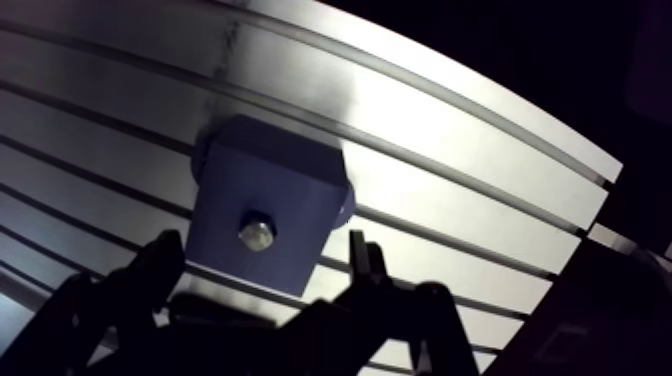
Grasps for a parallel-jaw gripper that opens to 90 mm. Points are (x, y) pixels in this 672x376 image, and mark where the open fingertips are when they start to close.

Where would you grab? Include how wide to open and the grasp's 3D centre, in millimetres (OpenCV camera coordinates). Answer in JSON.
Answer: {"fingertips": [[192, 186], [335, 234]], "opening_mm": 90, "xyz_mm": [-40, 7, 222]}

